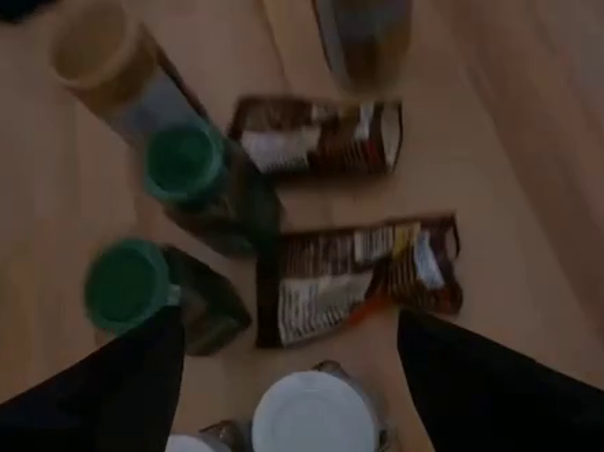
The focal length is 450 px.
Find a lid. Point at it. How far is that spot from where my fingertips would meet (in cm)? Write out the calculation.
Where the fingertips would meet: pixel (299, 323), depth ~ 10.9 cm
Lid: pixel (314, 428), depth ~ 15.7 cm
Forward = object depth - fingertip depth = 15.7 - 10.9 = 4.8 cm
Right of the fingertips ~ 1.0 cm
Down from the fingertips ~ 4.6 cm
Total distance = sqrt(forward**2 + right**2 + down**2) = sqrt(4.8**2 + 1.0**2 + 4.6**2) = 6.7 cm
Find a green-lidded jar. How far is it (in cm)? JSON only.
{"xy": [148, 279], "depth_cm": 19.4}
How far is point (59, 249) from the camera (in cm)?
35.2
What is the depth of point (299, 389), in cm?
16.3
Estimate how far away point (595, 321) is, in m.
0.232
